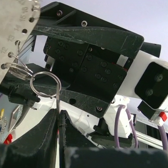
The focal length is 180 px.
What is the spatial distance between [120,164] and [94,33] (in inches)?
5.95

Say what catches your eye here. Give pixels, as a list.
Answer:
- keyring (44,83)
- key (58,99)

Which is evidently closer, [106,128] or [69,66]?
[69,66]

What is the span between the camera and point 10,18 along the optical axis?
138 mm

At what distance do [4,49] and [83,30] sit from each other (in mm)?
71

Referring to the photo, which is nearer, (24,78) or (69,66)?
(24,78)

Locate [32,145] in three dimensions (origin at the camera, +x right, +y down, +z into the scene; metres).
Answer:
(-0.022, 0.026, 0.074)

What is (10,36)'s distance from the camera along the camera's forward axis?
0.458 ft

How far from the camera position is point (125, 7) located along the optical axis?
25.33 inches

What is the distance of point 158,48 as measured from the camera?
0.885 feet

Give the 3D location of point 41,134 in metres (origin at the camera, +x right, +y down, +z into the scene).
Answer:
(-0.021, 0.025, 0.087)

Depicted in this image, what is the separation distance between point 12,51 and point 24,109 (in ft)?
3.537

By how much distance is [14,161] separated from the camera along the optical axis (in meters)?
0.040

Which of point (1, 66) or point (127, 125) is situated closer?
point (1, 66)

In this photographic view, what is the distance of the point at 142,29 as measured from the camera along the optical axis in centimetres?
67.3

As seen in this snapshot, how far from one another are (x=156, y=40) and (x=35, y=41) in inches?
18.86

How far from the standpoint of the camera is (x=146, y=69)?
8.18 inches

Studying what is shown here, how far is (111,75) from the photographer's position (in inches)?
8.13
